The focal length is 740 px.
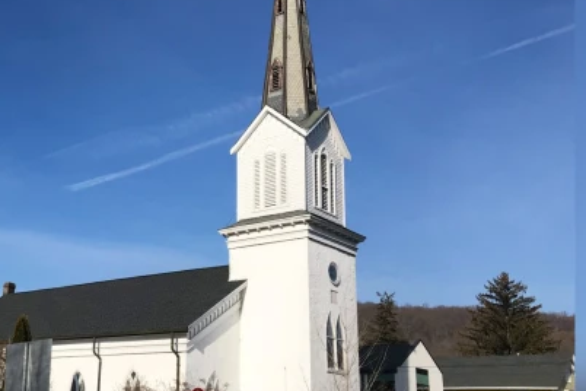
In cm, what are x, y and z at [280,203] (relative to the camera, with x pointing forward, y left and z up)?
(3324, 57, -36)

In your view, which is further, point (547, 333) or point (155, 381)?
point (547, 333)

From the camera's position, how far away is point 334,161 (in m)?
35.6

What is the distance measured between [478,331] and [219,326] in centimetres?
5087

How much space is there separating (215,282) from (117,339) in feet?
17.0

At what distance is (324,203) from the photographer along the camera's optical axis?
113ft

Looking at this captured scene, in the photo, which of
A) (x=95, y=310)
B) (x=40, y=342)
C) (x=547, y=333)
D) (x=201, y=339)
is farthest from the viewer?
(x=547, y=333)

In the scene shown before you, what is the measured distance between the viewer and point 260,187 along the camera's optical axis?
3410cm

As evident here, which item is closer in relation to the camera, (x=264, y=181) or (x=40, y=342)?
(x=40, y=342)

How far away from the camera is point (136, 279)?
4100 cm

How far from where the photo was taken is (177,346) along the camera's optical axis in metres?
30.5

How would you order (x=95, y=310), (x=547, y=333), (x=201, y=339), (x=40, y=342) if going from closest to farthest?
(x=40, y=342) → (x=201, y=339) → (x=95, y=310) → (x=547, y=333)

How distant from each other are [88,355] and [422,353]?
22121 mm

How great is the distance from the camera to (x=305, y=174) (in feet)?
109

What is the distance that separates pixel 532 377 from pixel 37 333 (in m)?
28.5

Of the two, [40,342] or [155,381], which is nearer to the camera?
[40,342]

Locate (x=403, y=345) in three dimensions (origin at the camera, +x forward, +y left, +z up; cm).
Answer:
(4767, -696, -950)

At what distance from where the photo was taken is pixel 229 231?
110ft

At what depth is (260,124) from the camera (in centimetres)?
3495

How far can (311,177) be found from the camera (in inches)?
1321

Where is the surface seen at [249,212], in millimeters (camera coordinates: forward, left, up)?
(34001, 1984, -771)

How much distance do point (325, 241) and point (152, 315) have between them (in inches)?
337

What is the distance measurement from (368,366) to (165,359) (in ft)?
58.2
